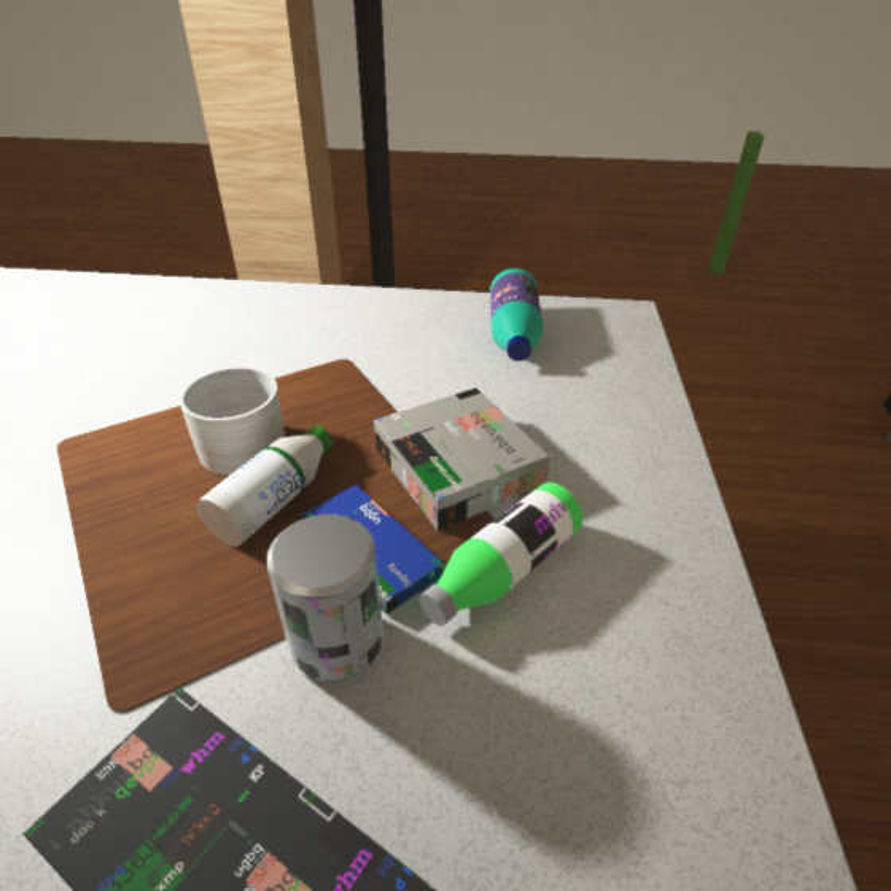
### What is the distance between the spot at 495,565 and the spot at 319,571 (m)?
approximately 0.152 m

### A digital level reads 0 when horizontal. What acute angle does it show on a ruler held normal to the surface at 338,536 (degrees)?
approximately 90°

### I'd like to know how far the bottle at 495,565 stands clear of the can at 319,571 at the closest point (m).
approximately 0.032 m

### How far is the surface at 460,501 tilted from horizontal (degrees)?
approximately 90°

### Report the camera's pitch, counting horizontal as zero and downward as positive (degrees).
approximately 40°

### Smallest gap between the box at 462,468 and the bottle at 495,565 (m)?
approximately 0.024 m

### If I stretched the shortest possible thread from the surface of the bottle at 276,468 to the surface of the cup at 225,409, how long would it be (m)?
approximately 0.014 m

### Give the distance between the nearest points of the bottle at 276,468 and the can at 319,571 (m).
approximately 0.091 m

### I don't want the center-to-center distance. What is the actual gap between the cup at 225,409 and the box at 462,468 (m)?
approximately 0.098 m

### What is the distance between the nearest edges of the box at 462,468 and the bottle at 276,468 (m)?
approximately 0.046 m

